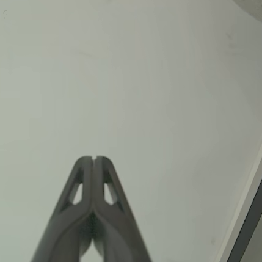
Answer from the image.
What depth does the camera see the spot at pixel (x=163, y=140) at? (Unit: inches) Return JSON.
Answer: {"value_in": 24.6}
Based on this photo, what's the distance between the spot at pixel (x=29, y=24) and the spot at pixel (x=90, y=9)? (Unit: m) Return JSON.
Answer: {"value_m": 0.106}
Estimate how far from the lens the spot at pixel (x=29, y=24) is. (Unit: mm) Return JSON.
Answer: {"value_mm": 496}
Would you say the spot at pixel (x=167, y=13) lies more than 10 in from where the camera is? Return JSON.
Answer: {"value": true}
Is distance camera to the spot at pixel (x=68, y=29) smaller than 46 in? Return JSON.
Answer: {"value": true}
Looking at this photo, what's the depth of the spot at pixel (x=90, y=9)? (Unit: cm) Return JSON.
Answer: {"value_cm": 50.3}
